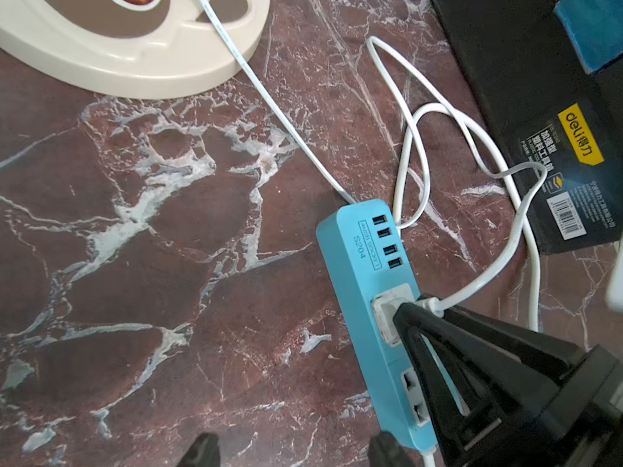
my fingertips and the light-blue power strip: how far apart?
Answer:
I estimate 15.6 cm.
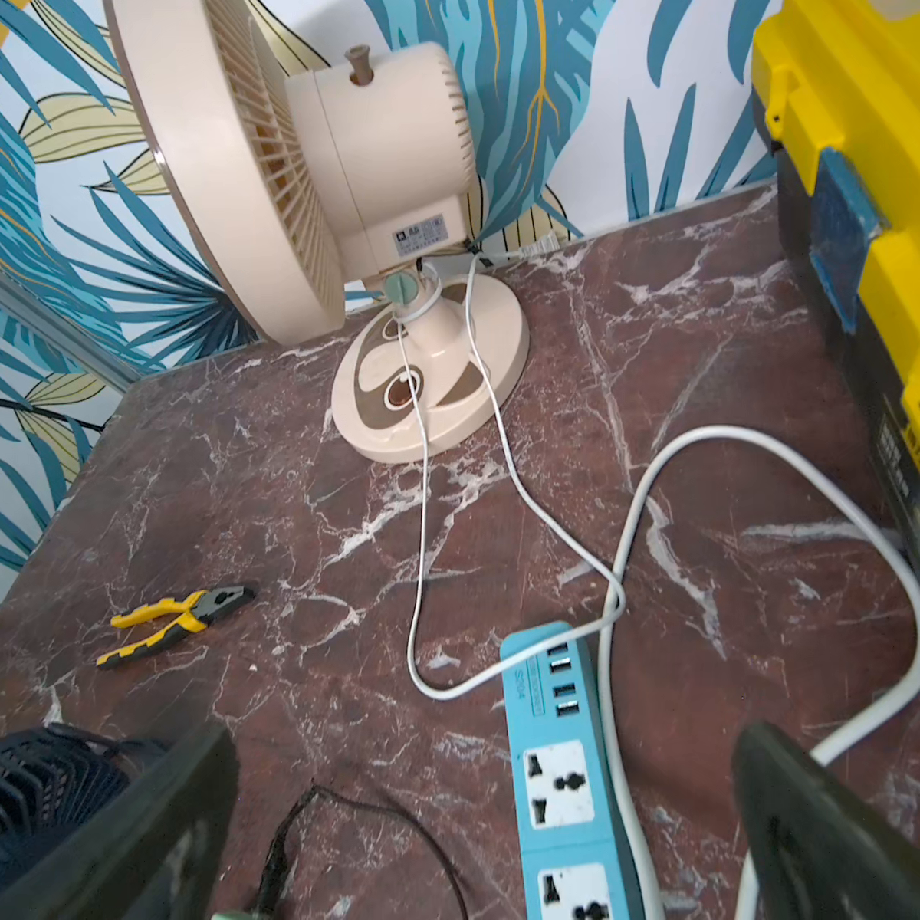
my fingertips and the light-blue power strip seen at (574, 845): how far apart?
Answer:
I estimate 21.1 cm.
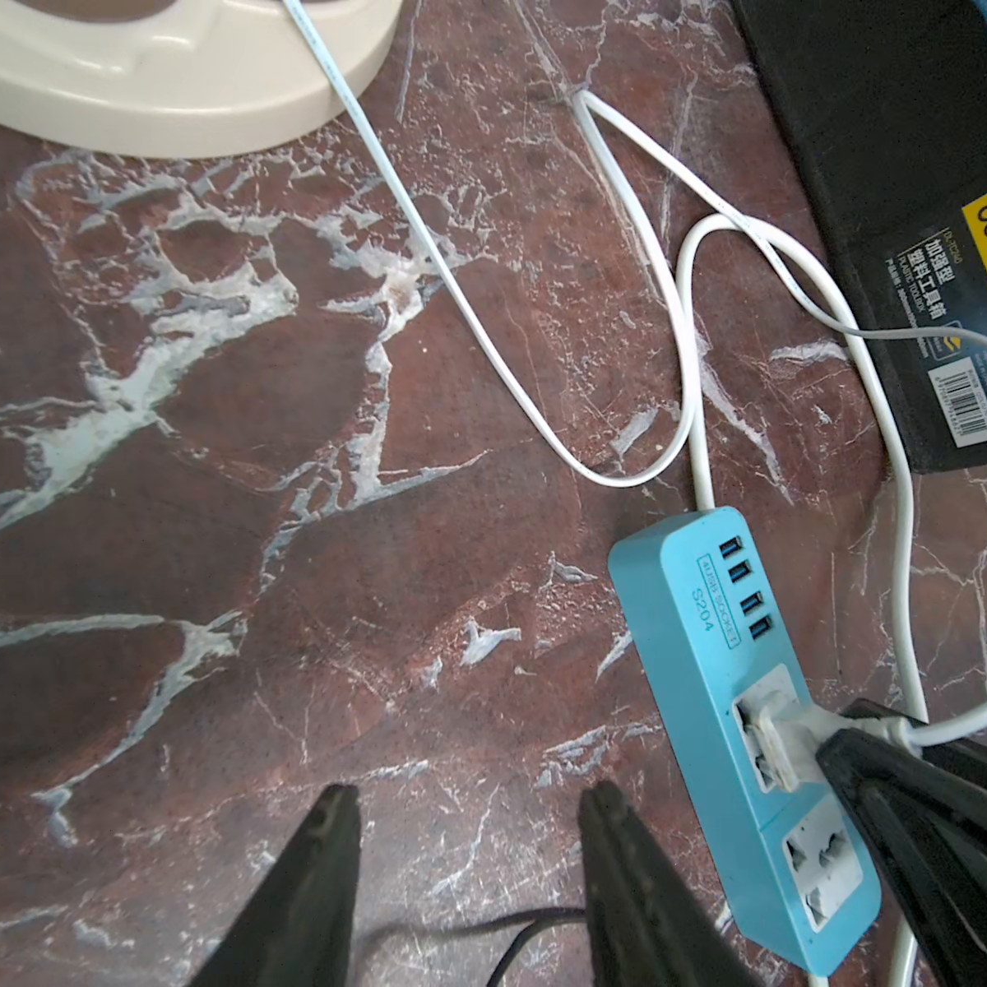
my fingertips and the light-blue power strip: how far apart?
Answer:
I estimate 14.2 cm.
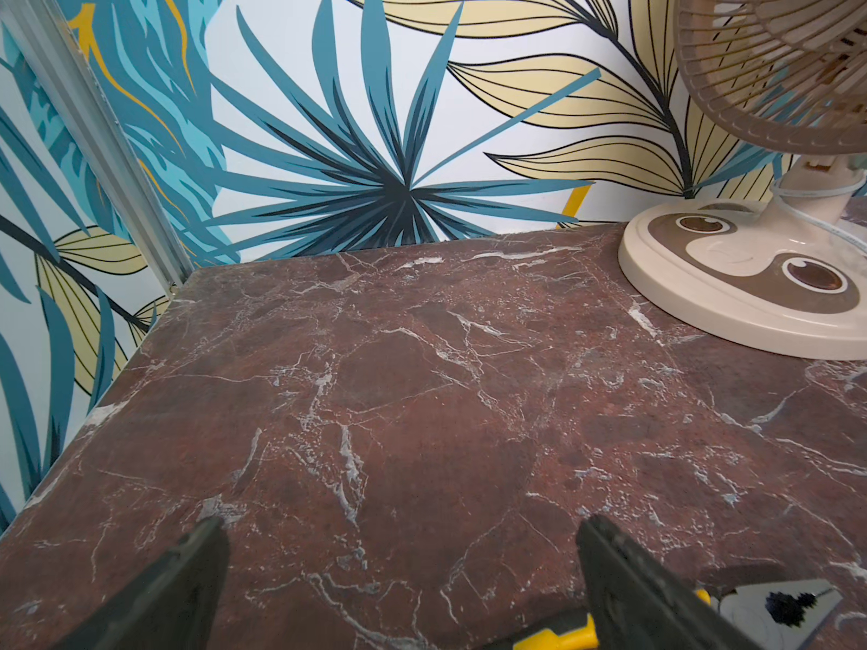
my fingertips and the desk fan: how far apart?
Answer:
I estimate 34.4 cm.
